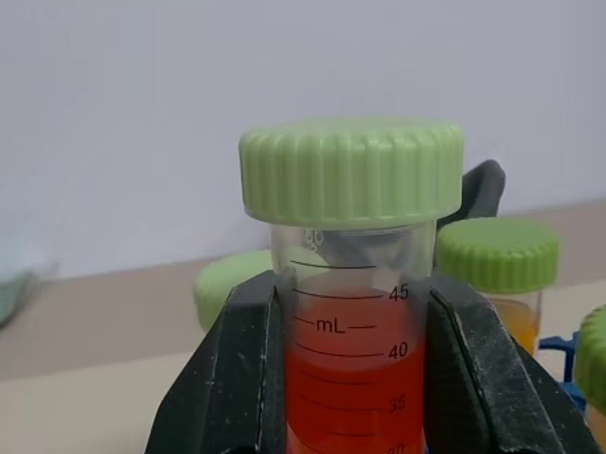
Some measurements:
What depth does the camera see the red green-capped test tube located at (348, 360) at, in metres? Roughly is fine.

approximately 0.08 m

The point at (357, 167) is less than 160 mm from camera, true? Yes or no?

yes

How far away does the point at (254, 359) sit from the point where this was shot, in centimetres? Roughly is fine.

approximately 7 cm

